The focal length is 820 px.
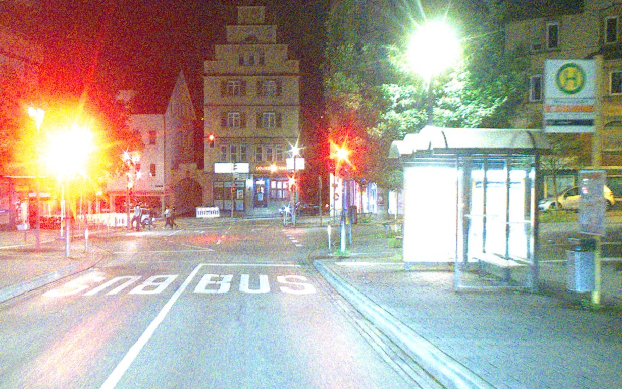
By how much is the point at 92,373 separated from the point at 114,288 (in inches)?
331

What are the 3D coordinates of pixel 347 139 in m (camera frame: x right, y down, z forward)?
(1.01, -1.46, 22.83)

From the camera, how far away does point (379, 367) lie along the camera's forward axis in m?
7.97

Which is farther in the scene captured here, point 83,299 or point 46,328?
point 83,299

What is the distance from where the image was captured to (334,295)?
1461cm

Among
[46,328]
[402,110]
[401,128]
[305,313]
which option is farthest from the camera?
[402,110]

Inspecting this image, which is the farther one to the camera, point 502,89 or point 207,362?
point 502,89

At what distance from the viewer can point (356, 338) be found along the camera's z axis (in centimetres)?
976

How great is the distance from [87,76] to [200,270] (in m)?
34.1

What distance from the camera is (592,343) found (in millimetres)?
8524

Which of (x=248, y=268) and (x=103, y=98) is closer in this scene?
(x=248, y=268)

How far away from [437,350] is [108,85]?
4706 cm

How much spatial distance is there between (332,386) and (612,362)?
258cm

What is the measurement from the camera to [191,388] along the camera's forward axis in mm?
6822

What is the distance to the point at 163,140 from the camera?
7900cm

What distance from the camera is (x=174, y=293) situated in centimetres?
1441

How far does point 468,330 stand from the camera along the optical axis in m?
9.28

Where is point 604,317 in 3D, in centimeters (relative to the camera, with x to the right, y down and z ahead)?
(372, 149, 1060)

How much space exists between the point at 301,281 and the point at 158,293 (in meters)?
3.74

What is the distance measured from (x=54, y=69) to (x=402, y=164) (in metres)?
39.1

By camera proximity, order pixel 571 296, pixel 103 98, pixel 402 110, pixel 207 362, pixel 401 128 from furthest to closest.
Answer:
pixel 103 98
pixel 402 110
pixel 401 128
pixel 571 296
pixel 207 362

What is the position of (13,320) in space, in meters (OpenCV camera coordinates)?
(-4.22, 1.70, 11.32)

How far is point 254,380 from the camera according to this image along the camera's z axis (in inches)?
283
